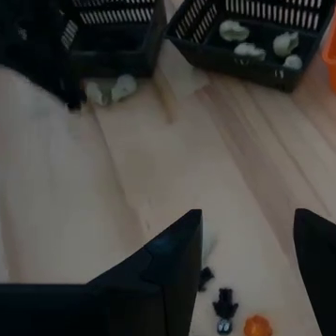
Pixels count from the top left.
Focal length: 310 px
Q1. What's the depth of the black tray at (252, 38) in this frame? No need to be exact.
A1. 0.35 metres

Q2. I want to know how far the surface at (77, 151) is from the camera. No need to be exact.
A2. 0.37 metres

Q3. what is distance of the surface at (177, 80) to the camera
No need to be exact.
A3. 0.36 metres

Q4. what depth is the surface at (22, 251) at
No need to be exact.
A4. 0.33 metres

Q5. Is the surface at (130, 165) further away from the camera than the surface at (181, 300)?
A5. yes

